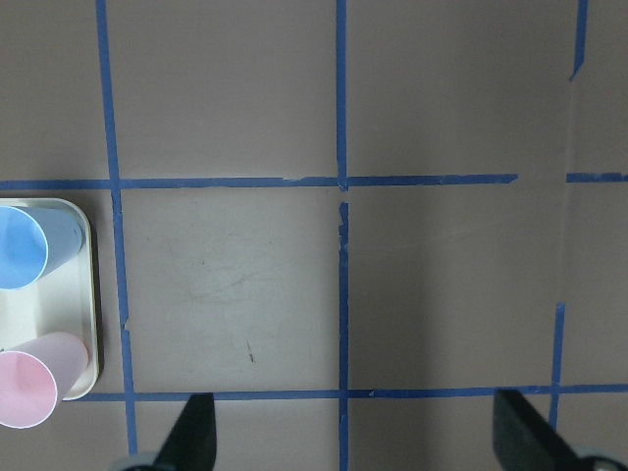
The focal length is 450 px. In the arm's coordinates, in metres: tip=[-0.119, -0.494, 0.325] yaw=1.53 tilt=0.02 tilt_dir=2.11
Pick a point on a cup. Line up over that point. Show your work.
Cup: pixel (25, 392)
Going straight down, the gripper lands at: (325, 259)
Gap right in the image ≈ -0.310 m
Gap up in the image ≈ -0.125 m
Image right, in the arm's axes = (cos(yaw), sin(yaw)) = (cos(1.53), sin(1.53)) = (0.041, 0.999)
Image up, in the arm's axes = (-sin(yaw), cos(yaw)) = (-0.999, 0.041)
Move = gap right · image right + gap up · image up = -0.310 · (0.041, 0.999) + (-0.125) · (-0.999, 0.041) = (0.112, -0.315) m
Goal = tip + move = (-0.119, -0.494) + (0.112, -0.315) = (-0.007, -0.809) m
Length of the move = √(0.112² + (-0.315)²) = 0.334 m
Lined up already (within 0.02 m)? 0.334 ≥ 0.02, so no
